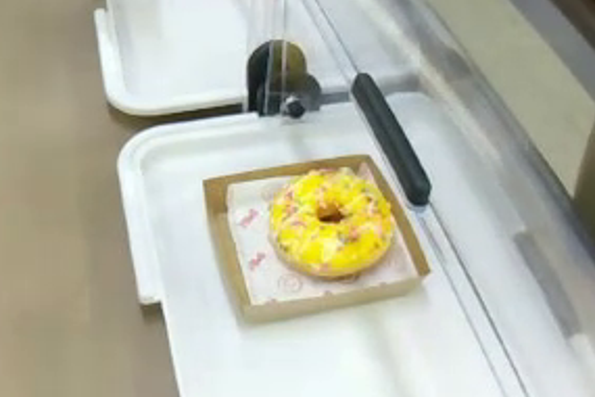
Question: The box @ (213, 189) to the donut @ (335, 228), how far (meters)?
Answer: 0.102 m.

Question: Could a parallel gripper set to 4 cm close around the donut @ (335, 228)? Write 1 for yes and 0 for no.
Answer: 0

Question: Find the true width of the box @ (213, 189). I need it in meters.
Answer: 0.149 m.

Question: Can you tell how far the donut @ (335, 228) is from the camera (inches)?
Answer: 21.8 in.

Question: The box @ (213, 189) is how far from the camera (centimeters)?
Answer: 59.5 cm.

